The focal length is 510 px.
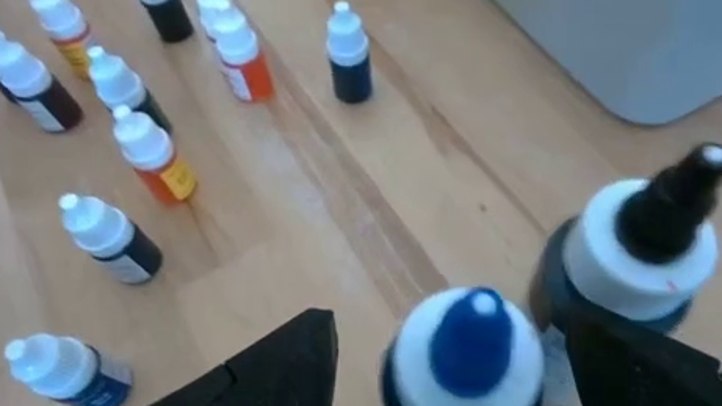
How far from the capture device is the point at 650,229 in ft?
0.300

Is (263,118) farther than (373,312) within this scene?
Yes

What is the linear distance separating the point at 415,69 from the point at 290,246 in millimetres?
114

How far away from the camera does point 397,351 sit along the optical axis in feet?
0.314

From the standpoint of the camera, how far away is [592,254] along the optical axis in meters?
0.099

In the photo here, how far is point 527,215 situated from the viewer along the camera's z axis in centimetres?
21.2

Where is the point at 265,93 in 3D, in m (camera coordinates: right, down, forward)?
(-0.046, -0.053, 0.257)

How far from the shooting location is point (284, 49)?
0.277m

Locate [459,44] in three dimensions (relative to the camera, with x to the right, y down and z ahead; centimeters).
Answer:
(5.3, -8.3, 27.0)

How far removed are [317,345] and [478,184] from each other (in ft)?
0.500

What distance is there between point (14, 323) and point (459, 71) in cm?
22.3

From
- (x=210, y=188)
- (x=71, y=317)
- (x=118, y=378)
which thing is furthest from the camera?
(x=210, y=188)

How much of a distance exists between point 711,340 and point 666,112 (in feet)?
0.323

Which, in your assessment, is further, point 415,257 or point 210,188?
point 210,188

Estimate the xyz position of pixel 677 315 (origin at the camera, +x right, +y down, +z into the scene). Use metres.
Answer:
(0.071, 0.025, 0.106)

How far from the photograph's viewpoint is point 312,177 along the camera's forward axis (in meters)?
0.231

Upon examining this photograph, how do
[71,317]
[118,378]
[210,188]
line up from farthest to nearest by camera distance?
[210,188], [71,317], [118,378]

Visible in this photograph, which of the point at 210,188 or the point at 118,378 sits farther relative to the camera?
the point at 210,188

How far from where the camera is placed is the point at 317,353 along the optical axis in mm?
86

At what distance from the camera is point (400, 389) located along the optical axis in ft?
0.303

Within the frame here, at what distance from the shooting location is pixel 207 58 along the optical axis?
27.7 cm

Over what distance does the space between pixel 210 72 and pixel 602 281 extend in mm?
228

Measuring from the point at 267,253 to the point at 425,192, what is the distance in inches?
2.84
